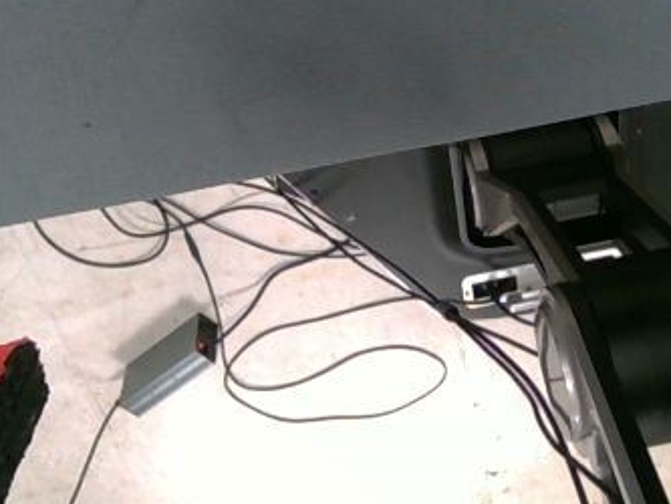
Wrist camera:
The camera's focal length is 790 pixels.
How far away from the viewer does the point at (615,240) sit? (in centimeters) Tell me briefly.
=> 74 centimeters, roughly.
what depth is the point at (635,234) at
(in centimeters) Answer in a sentence.
=> It's roughly 71 centimeters from the lens.
I need the actual distance from the point at (615,240) to the point at (188,103), not the on-screen one. (in centimeters) Tell me briefly.
=> Best guess: 61 centimeters.
